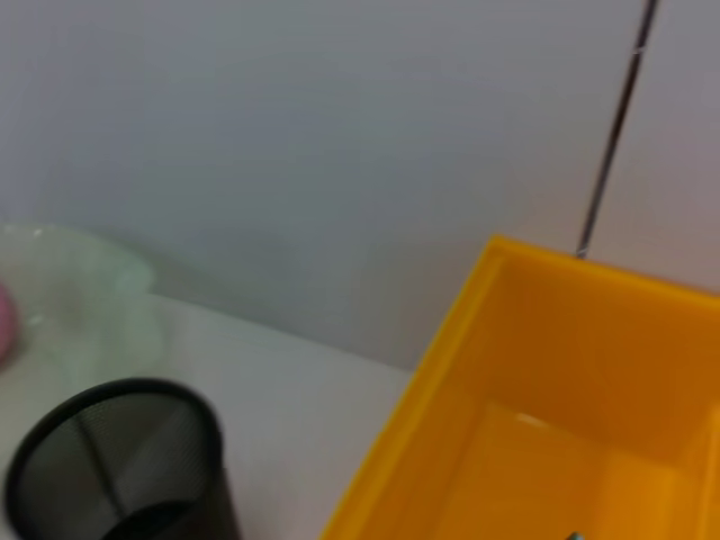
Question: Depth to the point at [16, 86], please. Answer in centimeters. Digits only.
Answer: 42

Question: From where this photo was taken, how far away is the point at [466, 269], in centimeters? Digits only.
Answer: 37

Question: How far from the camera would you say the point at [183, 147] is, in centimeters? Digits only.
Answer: 39

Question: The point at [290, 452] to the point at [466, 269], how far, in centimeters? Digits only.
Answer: 14

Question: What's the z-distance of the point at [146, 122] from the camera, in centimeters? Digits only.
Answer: 39

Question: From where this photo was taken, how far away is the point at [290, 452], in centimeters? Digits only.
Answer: 39

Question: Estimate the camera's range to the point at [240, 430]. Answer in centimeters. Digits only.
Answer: 40

